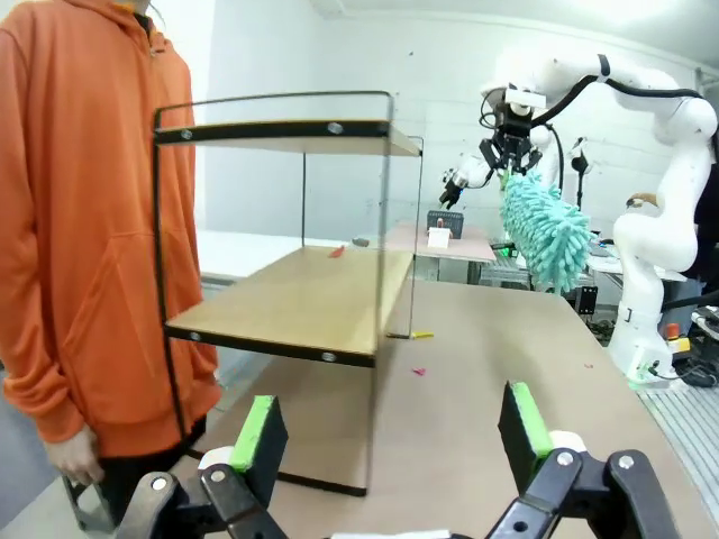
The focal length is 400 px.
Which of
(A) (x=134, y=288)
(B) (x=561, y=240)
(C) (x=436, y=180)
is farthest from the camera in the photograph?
(C) (x=436, y=180)

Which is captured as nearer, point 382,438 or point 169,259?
point 382,438

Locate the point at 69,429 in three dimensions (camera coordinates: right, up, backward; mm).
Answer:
(-414, -193, -431)

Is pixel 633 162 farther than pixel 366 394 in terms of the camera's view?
Yes

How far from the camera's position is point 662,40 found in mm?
2434

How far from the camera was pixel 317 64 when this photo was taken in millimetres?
3232

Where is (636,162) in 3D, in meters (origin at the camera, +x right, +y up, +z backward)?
(2.471, 1.178, -3.035)

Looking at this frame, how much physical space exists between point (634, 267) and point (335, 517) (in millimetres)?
846

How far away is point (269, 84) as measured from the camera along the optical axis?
2.405 m

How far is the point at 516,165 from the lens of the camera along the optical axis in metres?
0.695

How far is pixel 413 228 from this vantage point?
97.83 inches

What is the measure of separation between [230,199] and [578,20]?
321.2 cm

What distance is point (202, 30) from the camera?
5.254ft

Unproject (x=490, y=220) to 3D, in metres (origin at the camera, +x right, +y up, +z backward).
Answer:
(0.939, 0.533, -2.976)

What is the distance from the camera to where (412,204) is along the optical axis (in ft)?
11.506

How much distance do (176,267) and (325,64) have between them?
10.843 feet

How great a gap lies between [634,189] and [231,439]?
3.900m

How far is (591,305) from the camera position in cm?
184.3

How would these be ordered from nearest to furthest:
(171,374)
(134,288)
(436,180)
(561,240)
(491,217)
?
1. (171,374)
2. (561,240)
3. (134,288)
4. (491,217)
5. (436,180)

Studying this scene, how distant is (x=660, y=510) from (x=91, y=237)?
0.596 m

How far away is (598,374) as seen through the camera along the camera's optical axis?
0.608 meters

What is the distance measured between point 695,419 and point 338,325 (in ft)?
2.658

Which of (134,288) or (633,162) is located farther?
(633,162)
